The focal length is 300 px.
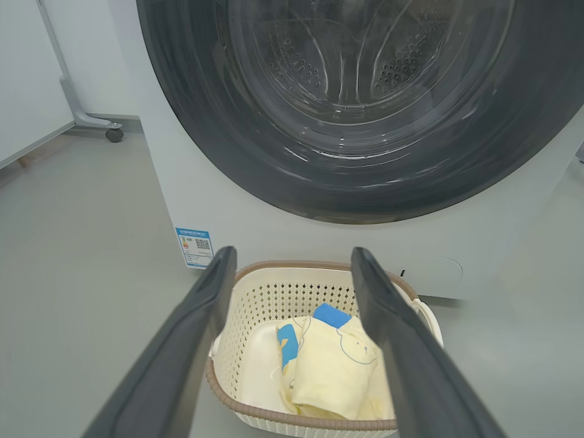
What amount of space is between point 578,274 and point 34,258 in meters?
1.224

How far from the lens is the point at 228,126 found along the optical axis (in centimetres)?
38.1

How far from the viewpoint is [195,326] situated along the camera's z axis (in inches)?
3.07

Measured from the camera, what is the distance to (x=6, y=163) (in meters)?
0.893

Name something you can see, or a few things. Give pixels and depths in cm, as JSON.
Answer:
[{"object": "clothes", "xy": [329, 371], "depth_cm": 38.4}, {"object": "washing machine door", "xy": [390, 151], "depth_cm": 39.7}, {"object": "basket", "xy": [299, 266], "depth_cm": 48.7}]

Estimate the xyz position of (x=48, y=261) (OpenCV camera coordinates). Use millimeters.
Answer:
(-549, 96, 665)

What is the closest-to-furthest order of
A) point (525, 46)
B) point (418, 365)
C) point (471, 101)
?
point (418, 365), point (525, 46), point (471, 101)

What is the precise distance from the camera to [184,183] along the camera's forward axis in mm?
475

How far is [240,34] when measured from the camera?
1.110ft

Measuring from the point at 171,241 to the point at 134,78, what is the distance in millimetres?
416

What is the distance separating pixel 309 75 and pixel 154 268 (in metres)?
0.511

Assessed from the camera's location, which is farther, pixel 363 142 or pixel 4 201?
pixel 4 201

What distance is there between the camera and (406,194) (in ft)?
1.275

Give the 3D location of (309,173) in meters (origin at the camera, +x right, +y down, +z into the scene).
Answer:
(0.024, -0.060, 0.402)

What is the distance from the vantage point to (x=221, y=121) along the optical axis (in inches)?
14.87

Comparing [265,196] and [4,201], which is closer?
[265,196]

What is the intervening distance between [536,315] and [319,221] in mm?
471

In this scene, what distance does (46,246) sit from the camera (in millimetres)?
702
